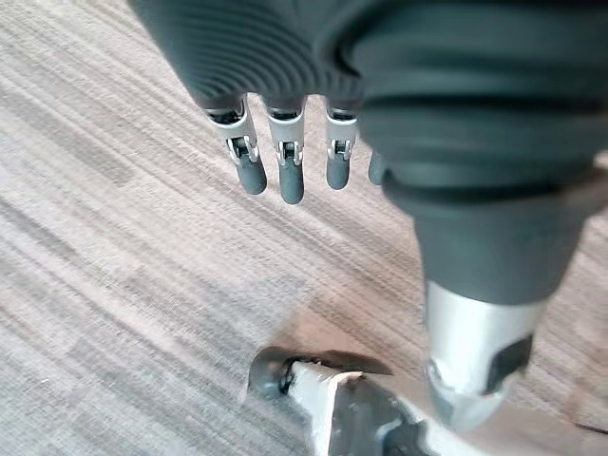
> farther from camera: the spot at (465, 428) or the spot at (419, 208)?
A) the spot at (465, 428) B) the spot at (419, 208)
A
> Nearer to camera: the spot at (534, 393), or the spot at (389, 186)?
A) the spot at (534, 393) B) the spot at (389, 186)
B
> Seen from the camera, which is farther off, the spot at (586, 259) or the spot at (484, 302)?
A) the spot at (484, 302) B) the spot at (586, 259)
B
> What is the Euclidean distance between the spot at (586, 259) and the spot at (389, 186)?
A) 41cm B) 62cm C) 18cm D) 27cm
B
